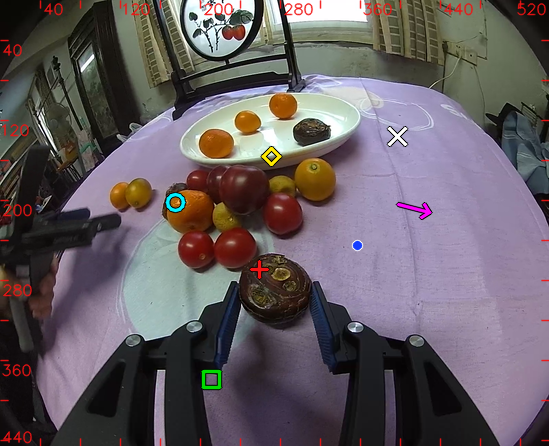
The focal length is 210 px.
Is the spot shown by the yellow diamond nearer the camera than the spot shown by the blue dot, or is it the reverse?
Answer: spot shown by the blue dot
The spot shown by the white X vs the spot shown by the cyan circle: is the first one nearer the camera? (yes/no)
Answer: no
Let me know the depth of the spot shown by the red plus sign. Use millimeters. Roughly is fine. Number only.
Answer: 115
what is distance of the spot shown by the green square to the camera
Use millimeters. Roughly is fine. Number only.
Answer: 107
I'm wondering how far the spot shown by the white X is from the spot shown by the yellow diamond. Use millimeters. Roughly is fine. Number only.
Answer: 195
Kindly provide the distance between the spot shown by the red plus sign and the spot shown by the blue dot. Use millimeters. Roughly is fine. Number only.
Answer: 82
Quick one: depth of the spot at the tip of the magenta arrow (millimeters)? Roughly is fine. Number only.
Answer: 155
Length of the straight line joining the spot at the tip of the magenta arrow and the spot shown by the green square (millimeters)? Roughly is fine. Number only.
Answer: 218
